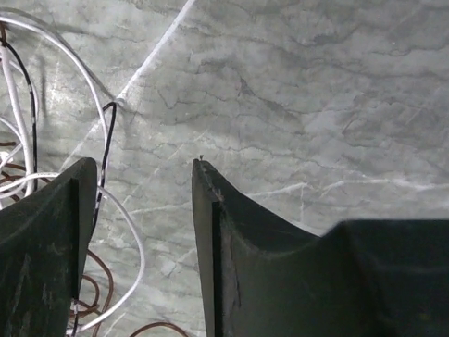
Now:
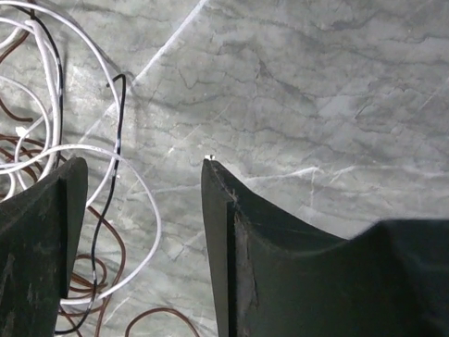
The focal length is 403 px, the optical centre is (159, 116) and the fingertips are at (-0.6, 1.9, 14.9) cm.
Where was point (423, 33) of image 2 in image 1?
[408, 45]
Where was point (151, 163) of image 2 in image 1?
[137, 183]
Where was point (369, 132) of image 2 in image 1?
[357, 147]
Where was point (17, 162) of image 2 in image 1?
out of view
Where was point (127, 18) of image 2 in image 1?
[101, 39]
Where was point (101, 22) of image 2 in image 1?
[75, 45]
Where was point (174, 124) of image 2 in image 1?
[157, 144]
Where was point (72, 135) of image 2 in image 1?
[56, 158]
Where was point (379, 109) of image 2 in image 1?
[366, 123]
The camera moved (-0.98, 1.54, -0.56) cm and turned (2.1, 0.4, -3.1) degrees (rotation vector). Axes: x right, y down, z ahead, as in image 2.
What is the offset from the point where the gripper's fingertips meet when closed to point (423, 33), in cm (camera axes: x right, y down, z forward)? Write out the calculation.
Same point in image 1: (408, 45)
Lens distortion: small
With the camera's turn undone = (408, 45) rotated by (-2.1, -0.4, 3.1) degrees = (406, 74)
Disparity in y = 74 - 33 = 41 px
Pixels from centre = 74 - 116 = -42 px
Depth = (focal length * move down - pixels from centre * move ahead) / disparity = (403 * 1.54 - (-42) * (-0.56)) / 41 = (620.62 - 23.52) / 41 = 597.1 / 41 = 14.6 cm
Right of the camera = (x - centre x) * depth / focal length = (423 - 159) * 14.6 / 403 = 9.6 cm
Down from the camera = (y - centre y) * depth / focal length = (33 - 116) * 14.6 / 403 = -3.0 cm
From the fingertips = (right, down, depth) - fingertips = (9.6, -3.0, 14.6) - (-0.6, 1.9, 14.9) = (10.2, -4.9, -0.3) cm
Is that point where the fingertips would close? no
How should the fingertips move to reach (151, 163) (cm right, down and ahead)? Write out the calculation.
Same point in image 1: (137, 183)
Lens distortion: small
With the camera's turn undone = (137, 183) rotated by (-2.1, -0.4, 3.1) degrees = (130, 197)
Disparity in y = 197 - 163 = 34 px
Pixels from centre = 197 - 116 = 81 px
Depth = (focal length * move down - pixels from centre * move ahead) / disparity = (403 * 1.54 - 81 * (-0.56)) / 34 = (620.62 - (-45.36)) / 34 = 665.98 / 34 = 19.6 cm
Right of the camera = (x - centre x) * depth / focal length = (151 - 159) * 19.6 / 403 = -0.4 cm
Down from the camera = (y - centre y) * depth / focal length = (163 - 116) * 19.6 / 403 = 2.3 cm
From the fingertips = (right, down, depth) - fingertips = (-0.4, 2.3, 19.6) - (-0.6, 1.9, 14.9) = (0.2, 0.4, 4.7) cm
Is that point where the fingertips would close? no
